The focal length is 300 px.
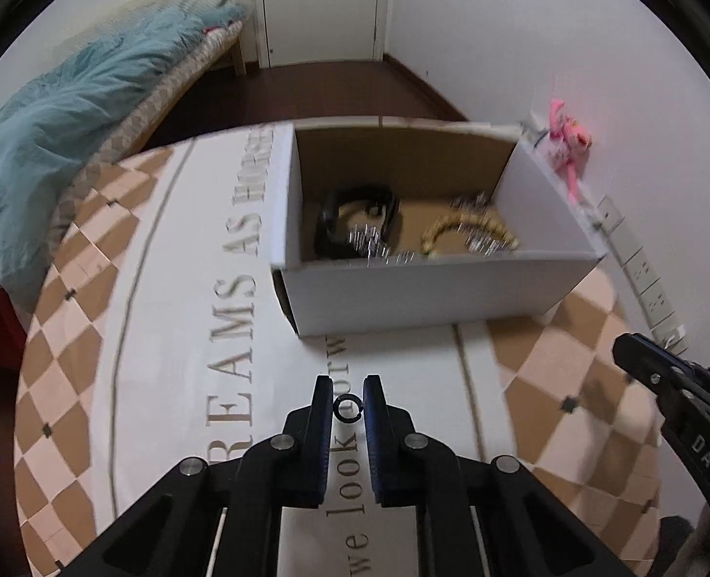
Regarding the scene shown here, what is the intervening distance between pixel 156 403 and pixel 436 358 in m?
0.174

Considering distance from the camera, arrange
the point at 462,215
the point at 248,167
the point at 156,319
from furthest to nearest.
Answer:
the point at 248,167, the point at 462,215, the point at 156,319

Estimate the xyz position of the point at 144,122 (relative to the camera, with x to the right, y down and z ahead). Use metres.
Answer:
(-0.439, -0.364, 0.440)

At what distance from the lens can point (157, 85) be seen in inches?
19.09

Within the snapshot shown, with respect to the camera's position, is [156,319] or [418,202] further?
[418,202]

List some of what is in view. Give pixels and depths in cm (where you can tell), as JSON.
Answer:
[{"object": "black bracelet", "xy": [343, 214]}, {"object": "white cardboard box", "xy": [420, 287], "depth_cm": 13.4}, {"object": "beaded bracelet", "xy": [465, 229]}, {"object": "small black ring", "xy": [348, 408]}, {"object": "blue duvet", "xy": [61, 121]}, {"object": "table", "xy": [100, 316], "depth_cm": 16.8}]

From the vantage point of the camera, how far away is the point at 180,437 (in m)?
0.133

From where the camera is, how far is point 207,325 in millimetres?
172

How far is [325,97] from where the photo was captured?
53.37 inches

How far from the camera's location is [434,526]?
0.043 metres

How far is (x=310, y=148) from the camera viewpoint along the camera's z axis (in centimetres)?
19.0

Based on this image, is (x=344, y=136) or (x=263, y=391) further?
(x=344, y=136)

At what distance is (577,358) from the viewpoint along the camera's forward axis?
17.1cm

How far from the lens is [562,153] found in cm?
60.0

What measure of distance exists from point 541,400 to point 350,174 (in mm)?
207

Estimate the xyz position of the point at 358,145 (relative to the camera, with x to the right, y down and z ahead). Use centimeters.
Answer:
(0.3, -10.1, 19.3)

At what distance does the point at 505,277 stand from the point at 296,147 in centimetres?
15.2

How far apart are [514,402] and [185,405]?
7.84 inches
